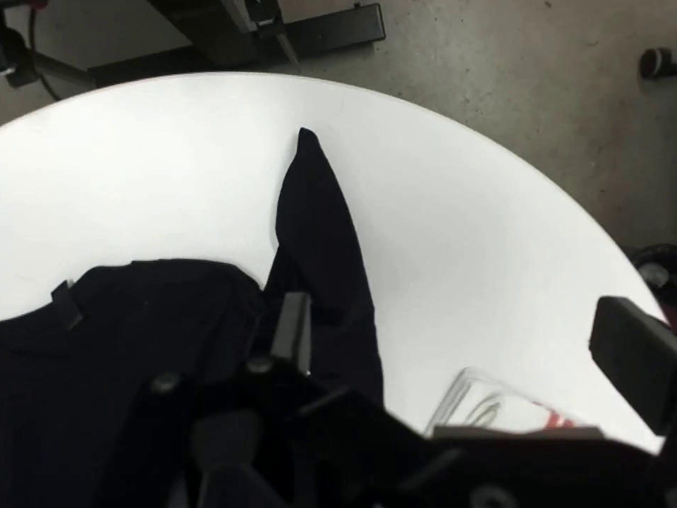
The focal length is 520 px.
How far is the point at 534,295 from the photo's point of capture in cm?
44.7

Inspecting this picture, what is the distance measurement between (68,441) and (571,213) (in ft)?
1.622

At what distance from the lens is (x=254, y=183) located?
0.449 metres

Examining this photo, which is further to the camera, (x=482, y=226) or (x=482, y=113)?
(x=482, y=113)

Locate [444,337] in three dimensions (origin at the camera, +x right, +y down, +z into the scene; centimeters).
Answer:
(9.4, 7.4, 45.4)

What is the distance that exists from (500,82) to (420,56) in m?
0.180

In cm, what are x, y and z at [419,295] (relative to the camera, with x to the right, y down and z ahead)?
(7.1, 3.7, 45.0)

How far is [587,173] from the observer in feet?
3.713

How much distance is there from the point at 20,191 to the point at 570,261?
477mm

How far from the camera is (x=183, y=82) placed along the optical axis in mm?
434

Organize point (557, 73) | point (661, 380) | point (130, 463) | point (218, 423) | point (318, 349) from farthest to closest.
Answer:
point (557, 73) > point (318, 349) > point (661, 380) > point (218, 423) > point (130, 463)

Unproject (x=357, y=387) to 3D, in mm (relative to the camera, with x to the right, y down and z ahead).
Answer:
(16, 110, 426)

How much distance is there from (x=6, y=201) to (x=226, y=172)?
0.625 ft

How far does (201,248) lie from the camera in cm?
46.1

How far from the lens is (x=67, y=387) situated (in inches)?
18.79

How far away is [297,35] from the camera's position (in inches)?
39.03

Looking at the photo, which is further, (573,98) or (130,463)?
(573,98)

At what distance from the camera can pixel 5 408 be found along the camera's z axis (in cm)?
48.0

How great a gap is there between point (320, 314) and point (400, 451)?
0.335 metres

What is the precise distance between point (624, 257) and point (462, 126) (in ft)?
0.596

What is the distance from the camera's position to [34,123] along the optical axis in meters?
0.442

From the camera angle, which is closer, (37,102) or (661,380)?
(661,380)

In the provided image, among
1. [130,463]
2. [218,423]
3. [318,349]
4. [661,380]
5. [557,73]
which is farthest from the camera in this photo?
[557,73]
